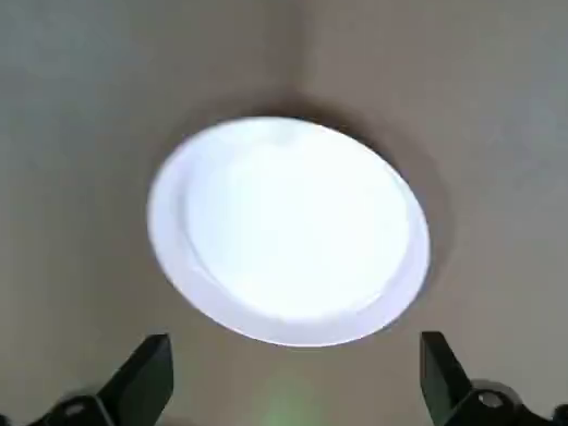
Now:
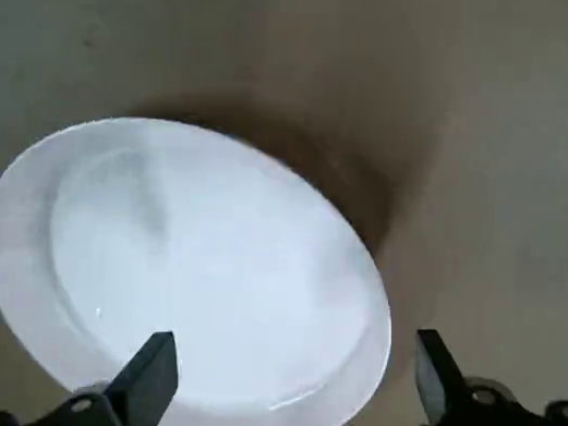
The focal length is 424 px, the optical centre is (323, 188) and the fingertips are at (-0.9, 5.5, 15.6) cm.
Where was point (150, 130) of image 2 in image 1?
[262, 127]
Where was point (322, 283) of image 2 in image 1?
[376, 220]
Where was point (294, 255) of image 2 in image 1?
[357, 203]
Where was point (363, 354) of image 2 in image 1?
[407, 268]
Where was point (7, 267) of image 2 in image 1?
[162, 231]
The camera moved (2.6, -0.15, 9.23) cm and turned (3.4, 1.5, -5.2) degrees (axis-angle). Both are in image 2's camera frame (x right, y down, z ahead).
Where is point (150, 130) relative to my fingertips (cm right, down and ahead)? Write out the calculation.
In image 1: (262, 127)
Lens distortion: small
Without the rotation = (262, 127) rotated by (-3.4, -1.5, 5.2) degrees = (256, 147)
Disparity in x = 256 - 150 = 106 px
Pixels from centre = 256 - 323 = -67 px
Depth = (focal length * move right - pixels from centre * move ahead) / disparity = (424 * 2.6 - (-67) * 9.23) / 106 = (1102.4 - (-618.41)) / 106 = 1720.81 / 106 = 16.2 cm
Right of the camera = (x - centre x) * depth / focal length = (150 - 323) * 16.2 / 424 = -6.6 cm
Down from the camera = (y - centre y) * depth / focal length = (130 - 188) * 16.2 / 424 = -2.2 cm
Offset = (right, down, depth) - fingertips = (-6.6, -2.2, 16.2) - (-0.9, 5.5, 15.6) = (-5.7, -7.7, 0.6) cm
Would closing now pinch that exact spot? no
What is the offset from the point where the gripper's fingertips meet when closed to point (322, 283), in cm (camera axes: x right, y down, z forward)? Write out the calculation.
In image 1: (376, 220)
Lens distortion: small
Without the rotation = (376, 220) rotated by (-3.4, -1.5, 5.2) degrees = (361, 249)
Disparity in x = 361 - 322 = 39 px
Pixels from centre = 361 - 323 = 38 px
Depth = (focal length * move right - pixels from centre * move ahead) / disparity = (424 * 2.6 - 38 * 9.23) / 39 = (1102.4 - 350.74) / 39 = 751.66 / 39 = 19.3 cm
Right of the camera = (x - centre x) * depth / focal length = (322 - 323) * 19.3 / 424 = 0.0 cm
Down from the camera = (y - centre y) * depth / focal length = (283 - 188) * 19.3 / 424 = 4.3 cm
Offset = (right, down, depth) - fingertips = (0.0, 4.3, 19.3) - (-0.9, 5.5, 15.6) = (0.9, -1.2, 3.7) cm
Would closing now pinch that exact spot? no
